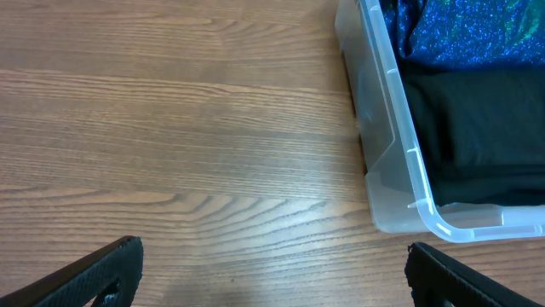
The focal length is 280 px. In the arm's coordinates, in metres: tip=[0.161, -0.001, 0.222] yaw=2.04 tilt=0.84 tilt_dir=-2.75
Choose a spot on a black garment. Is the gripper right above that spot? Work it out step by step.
Black garment: pixel (478, 109)
Spot straight below the gripper: (253, 261)
Gap right in the picture ≈ 0.185 m
Gap up in the picture ≈ 0.122 m
Picture right, in the arm's axes = (cos(yaw), sin(yaw)) = (cos(2.04), sin(2.04)) = (-0.452, 0.892)
Picture up, in the arm's axes = (-sin(yaw), cos(yaw)) = (-0.892, -0.452)
Move = gap right × picture right + gap up × picture up = 0.185 × (-0.452, 0.892) + 0.122 × (-0.892, -0.452) = (-0.192, 0.110) m
New position = tip + move = (0.161, -0.001) + (-0.192, 0.110) = (-0.031, 0.109) m
Distance to move = √((-0.192)² + 0.110²) = 0.221 m
Lined up (within 0.02 m)? 0.221 ≥ 0.02, so no
